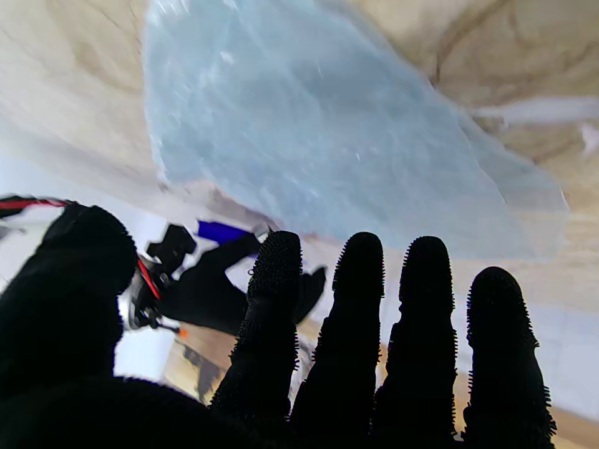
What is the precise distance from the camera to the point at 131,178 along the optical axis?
21.50 inches

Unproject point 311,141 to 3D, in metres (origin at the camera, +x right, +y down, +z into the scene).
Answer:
(0.007, -0.048, 0.199)

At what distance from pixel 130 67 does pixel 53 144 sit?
15.60 inches

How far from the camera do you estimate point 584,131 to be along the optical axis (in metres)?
0.113

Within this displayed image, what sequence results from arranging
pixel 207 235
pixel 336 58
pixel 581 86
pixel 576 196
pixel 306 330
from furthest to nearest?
pixel 306 330 → pixel 207 235 → pixel 576 196 → pixel 336 58 → pixel 581 86

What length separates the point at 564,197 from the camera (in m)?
0.158

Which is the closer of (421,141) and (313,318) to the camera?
(421,141)

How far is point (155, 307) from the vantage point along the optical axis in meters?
0.357

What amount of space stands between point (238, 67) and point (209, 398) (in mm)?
1007

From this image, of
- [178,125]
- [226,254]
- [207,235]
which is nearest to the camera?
[178,125]

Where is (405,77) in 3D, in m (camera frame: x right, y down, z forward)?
(0.039, -0.053, 0.123)

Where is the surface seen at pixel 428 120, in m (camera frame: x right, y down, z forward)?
(0.055, -0.044, 0.140)

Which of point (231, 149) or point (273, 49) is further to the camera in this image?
point (231, 149)

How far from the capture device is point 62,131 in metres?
0.410

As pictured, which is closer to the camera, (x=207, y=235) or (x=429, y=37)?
(x=429, y=37)

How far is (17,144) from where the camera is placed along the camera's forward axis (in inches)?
24.43

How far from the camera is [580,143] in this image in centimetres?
11.9

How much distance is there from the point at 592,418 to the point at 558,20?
455 millimetres

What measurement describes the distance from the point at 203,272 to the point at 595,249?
316mm

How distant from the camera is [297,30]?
12.2 centimetres

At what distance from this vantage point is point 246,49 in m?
0.142

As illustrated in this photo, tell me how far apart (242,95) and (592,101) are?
0.147 m
